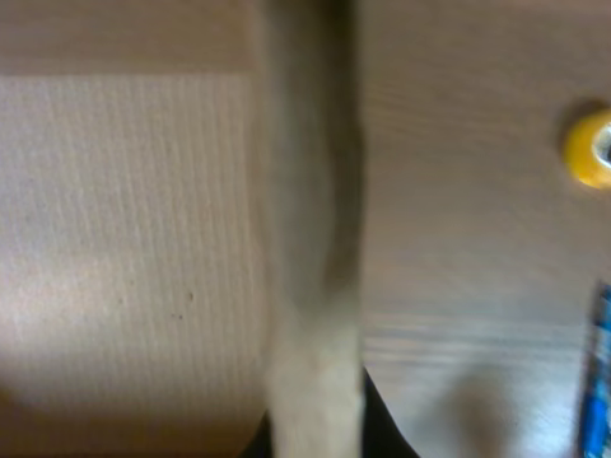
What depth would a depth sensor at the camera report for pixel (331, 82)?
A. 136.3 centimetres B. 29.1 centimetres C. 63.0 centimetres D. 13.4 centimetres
B
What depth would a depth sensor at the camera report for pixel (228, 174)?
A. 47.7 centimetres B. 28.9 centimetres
B
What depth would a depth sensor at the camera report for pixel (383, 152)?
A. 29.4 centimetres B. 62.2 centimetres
A
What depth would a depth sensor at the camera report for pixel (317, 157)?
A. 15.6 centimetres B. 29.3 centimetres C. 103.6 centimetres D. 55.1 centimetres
B
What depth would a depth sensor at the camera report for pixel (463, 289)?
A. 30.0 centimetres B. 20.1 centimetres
A
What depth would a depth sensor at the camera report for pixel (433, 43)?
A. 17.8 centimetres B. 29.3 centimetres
B
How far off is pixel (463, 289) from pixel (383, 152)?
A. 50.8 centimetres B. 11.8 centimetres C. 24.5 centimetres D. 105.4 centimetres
B
